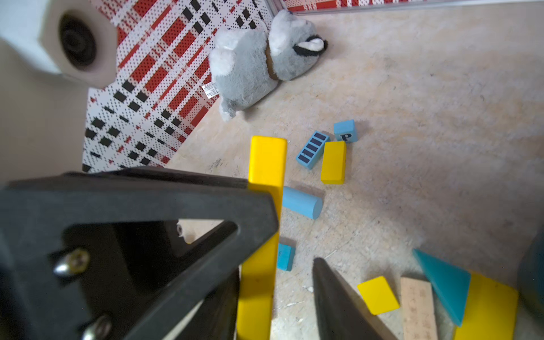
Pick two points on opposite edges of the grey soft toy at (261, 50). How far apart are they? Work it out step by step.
Actual size ≈ 20.9 cm
Edges: (214, 81), (308, 21)
Size in the image = √((308 − 214)² + (81 − 21)²) = 112 px
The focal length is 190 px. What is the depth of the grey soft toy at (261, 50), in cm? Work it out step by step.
Depth = focal length × actual size / size in the image = 190 × 20.9 / 112 = 35.5 cm
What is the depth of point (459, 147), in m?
0.223
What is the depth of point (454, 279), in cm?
16.1
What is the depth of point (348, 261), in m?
0.231
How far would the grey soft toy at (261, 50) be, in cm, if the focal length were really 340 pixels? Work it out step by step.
Depth = focal length × actual size / size in the image = 340 × 20.9 / 112 = 63.4 cm
